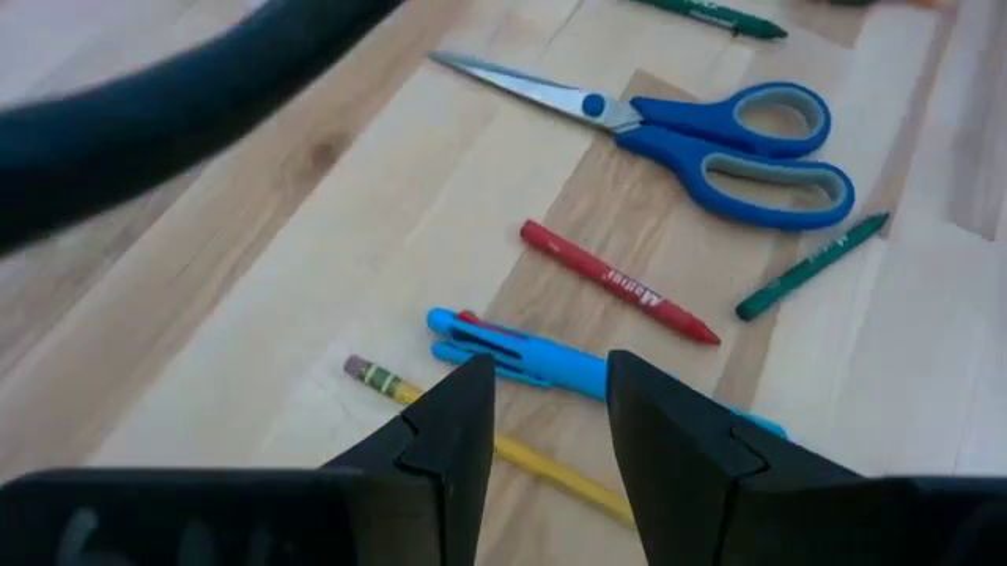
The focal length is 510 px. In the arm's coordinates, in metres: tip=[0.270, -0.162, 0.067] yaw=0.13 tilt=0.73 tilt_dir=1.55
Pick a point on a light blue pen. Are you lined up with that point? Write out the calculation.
Light blue pen: at (540, 362)
Where the gripper would land, going straight down: (507, 419)
Error right in the picture ~ 0.011 m
Error up in the picture ~ 0.019 m
Picture right, in the arm's axes = (cos(yaw), sin(yaw)) = (cos(0.13), sin(0.13)) = (0.992, 0.130)
Picture up, in the arm's axes = (-sin(yaw), cos(yaw)) = (-0.130, 0.992)
Move = error right * picture right + error up * picture up = 0.011 * (0.992, 0.130) + 0.019 * (-0.130, 0.992) = (0.008, 0.020) m
New position = tip + move = (0.270, -0.162) + (0.008, 0.020) = (0.278, -0.142) m
Distance to move = sqrt(0.008**2 + 0.020**2) = 0.022 m
Lined up (within 0.02 m)? 0.022 >= 0.02, so no
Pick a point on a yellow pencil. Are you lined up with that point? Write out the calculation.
Yellow pencil: at (368, 371)
Where the gripper would land, going straight down: (507, 419)
Error right in the picture ~ -0.049 m
Error up in the picture ~ 0.017 m
Picture right, in the arm's axes = (cos(yaw), sin(yaw)) = (cos(0.13), sin(0.13)) = (0.992, 0.130)
Picture up, in the arm's axes = (-sin(yaw), cos(yaw)) = (-0.130, 0.992)
Move = error right * picture right + error up * picture up = -0.049 * (0.992, 0.130) + 0.017 * (-0.130, 0.992) = (-0.051, 0.010) m
New position = tip + move = (0.270, -0.162) + (-0.051, 0.010) = (0.219, -0.152) m
Distance to move = sqrt((-0.051)**2 + 0.010**2) = 0.052 m
Lined up (within 0.02 m)? 0.052 >= 0.02, so no
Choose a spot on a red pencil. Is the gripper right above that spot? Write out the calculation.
Red pencil: at (543, 241)
Where the gripper would land, going straight down: (507, 419)
Error right in the picture ~ 0.014 m
Error up in the picture ~ 0.069 m
Picture right, in the arm's axes = (cos(yaw), sin(yaw)) = (cos(0.13), sin(0.13)) = (0.992, 0.130)
Picture up, in the arm's axes = (-sin(yaw), cos(yaw)) = (-0.130, 0.992)
Move = error right * picture right + error up * picture up = 0.014 * (0.992, 0.130) + 0.069 * (-0.130, 0.992) = (0.005, 0.070) m
New position = tip + move = (0.270, -0.162) + (0.005, 0.070) = (0.275, -0.092) m
Distance to move = sqrt(0.005**2 + 0.070**2) = 0.070 m
Lined up (within 0.02 m)? 0.070 >= 0.02, so no
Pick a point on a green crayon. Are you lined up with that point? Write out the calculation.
Green crayon: at (844, 244)
Where the gripper would land, going straight down: (507, 419)
Error right in the picture ~ 0.141 m
Error up in the picture ~ 0.070 m
Picture right, in the arm's axes = (cos(yaw), sin(yaw)) = (cos(0.13), sin(0.13)) = (0.992, 0.130)
Picture up, in the arm's axes = (-sin(yaw), cos(yaw)) = (-0.130, 0.992)
Move = error right * picture right + error up * picture up = 0.141 * (0.992, 0.130) + 0.070 * (-0.130, 0.992) = (0.131, 0.088) m
New position = tip + move = (0.270, -0.162) + (0.131, 0.088) = (0.401, -0.074) m
Distance to move = sqrt(0.131**2 + 0.088**2) = 0.158 m
Lined up (within 0.02 m)? 0.158 >= 0.02, so no
